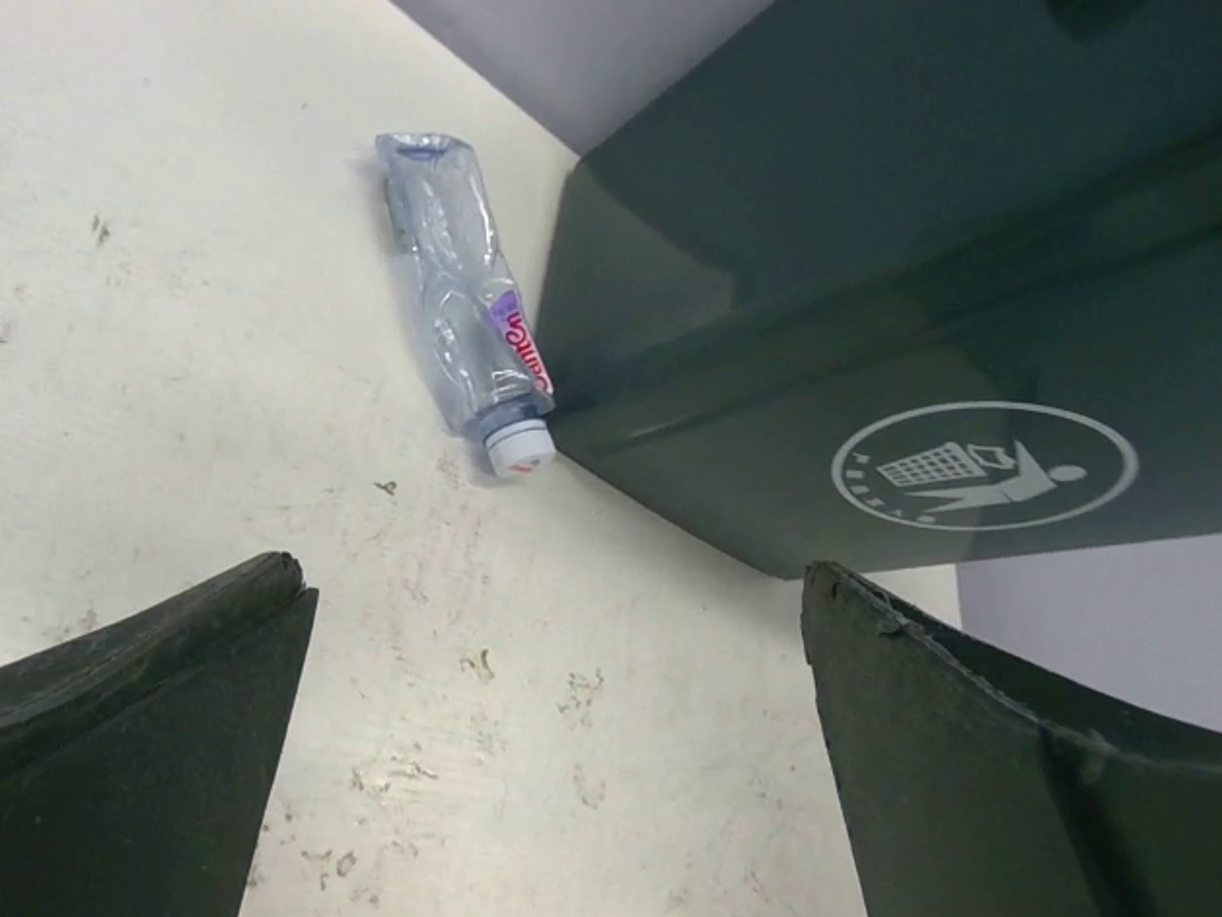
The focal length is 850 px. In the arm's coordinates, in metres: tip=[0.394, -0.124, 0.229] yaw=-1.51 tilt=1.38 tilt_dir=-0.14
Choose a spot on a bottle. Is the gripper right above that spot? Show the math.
Bottle: at (489, 378)
Where the gripper would land: (116, 698)
Offset right in the picture ≈ 0.125 m
Offset up in the picture ≈ 0.165 m
Picture right, in the arm's axes = (cos(yaw), sin(yaw)) = (cos(-1.51), sin(-1.51)) = (0.061, -0.998)
Picture up, in the arm's axes = (-sin(yaw), cos(yaw)) = (0.998, 0.061)
Move = offset right × picture right + offset up × picture up = 0.125 × (0.061, -0.998) + 0.165 × (0.998, 0.061) = (0.172, -0.115) m
New position = tip + move = (0.394, -0.124) + (0.172, -0.115) = (0.566, -0.239) m
Distance to move = √(0.172² + (-0.115)²) = 0.207 m
Lined up (within 0.02 m)? 0.207 ≥ 0.02, so no
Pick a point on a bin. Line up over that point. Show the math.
Bin: at (970, 316)
Where the gripper would land: (116, 698)
Offset right in the picture ≈ 0.181 m
Offset up in the picture ≈ 0.132 m
Picture right, in the arm's axes = (cos(yaw), sin(yaw)) = (cos(-1.51), sin(-1.51)) = (0.061, -0.998)
Picture up, in the arm's axes = (-sin(yaw), cos(yaw)) = (0.998, 0.061)
Move = offset right × picture right + offset up × picture up = 0.181 × (0.061, -0.998) + 0.132 × (0.998, 0.061) = (0.143, -0.173) m
New position = tip + move = (0.394, -0.124) + (0.143, -0.173) = (0.537, -0.297) m
Distance to move = √(0.143² + (-0.173)²) = 0.224 m
Lined up already (within 0.02 m)? 0.224 ≥ 0.02, so no
